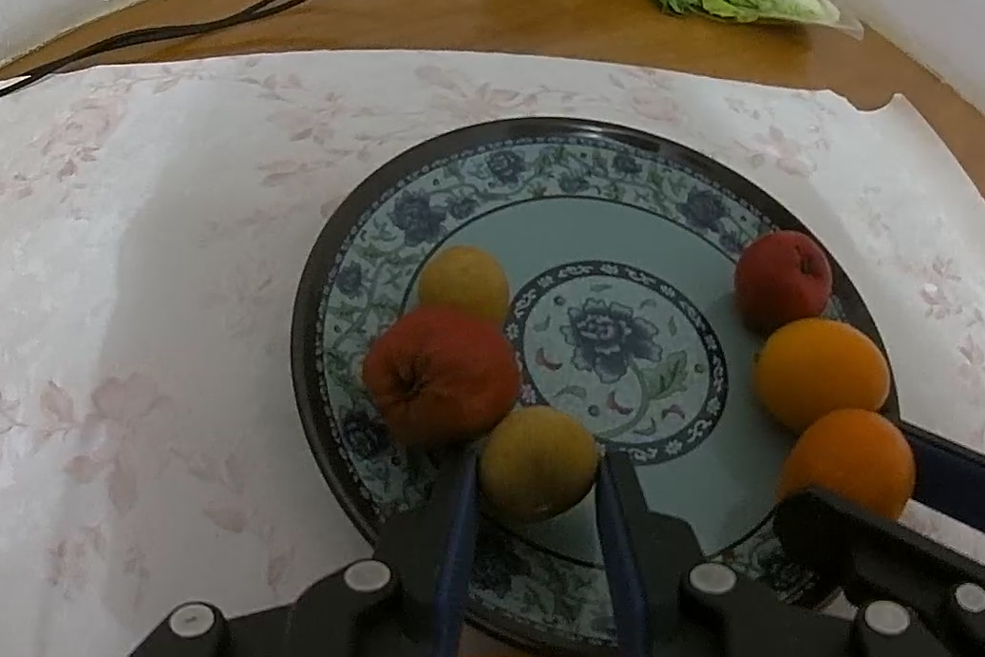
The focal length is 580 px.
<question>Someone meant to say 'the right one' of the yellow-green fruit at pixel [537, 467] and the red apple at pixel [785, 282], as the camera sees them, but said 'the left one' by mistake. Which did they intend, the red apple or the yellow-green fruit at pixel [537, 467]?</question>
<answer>the red apple</answer>
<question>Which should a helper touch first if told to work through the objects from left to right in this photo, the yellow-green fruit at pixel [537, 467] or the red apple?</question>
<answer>the yellow-green fruit</answer>
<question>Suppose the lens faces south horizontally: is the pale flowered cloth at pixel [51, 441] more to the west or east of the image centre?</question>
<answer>east</answer>
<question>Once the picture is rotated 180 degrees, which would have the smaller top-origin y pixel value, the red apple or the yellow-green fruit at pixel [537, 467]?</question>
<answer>the yellow-green fruit</answer>
